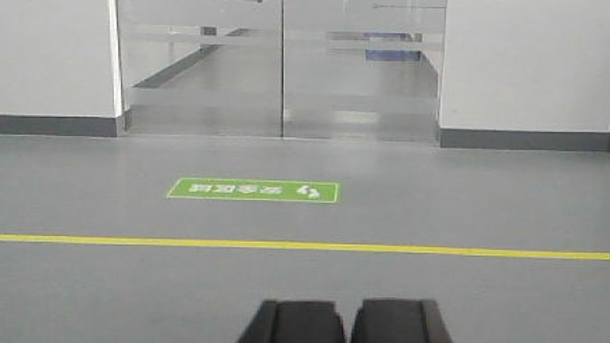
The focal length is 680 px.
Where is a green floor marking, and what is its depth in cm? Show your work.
Location: (189, 186)
Edge pixels: (173, 187), (339, 192)
Size in pixels = √((339 − 173)² + (192 − 187)²) = 166 px
Real size ≈ 73.6 cm
Depth = focal length × real size / size in pixels = 680 × 73.6 / 166 = 301.5 cm
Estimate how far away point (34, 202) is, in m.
2.80
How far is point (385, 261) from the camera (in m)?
2.33
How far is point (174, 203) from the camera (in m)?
2.82
